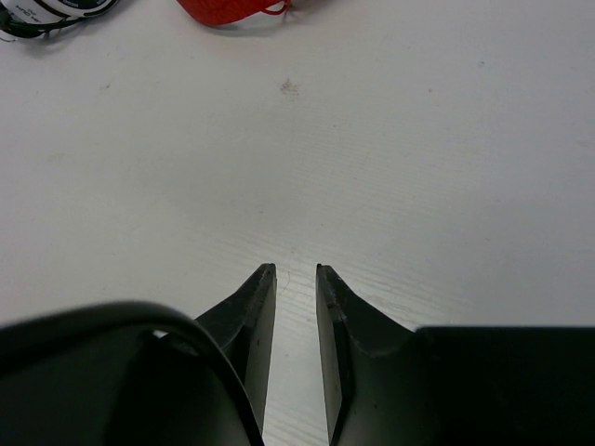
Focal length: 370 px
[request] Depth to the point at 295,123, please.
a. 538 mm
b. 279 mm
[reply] b
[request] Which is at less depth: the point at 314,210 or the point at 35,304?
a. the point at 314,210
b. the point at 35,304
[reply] a
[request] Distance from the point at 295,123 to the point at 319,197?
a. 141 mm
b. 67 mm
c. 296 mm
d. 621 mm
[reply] b
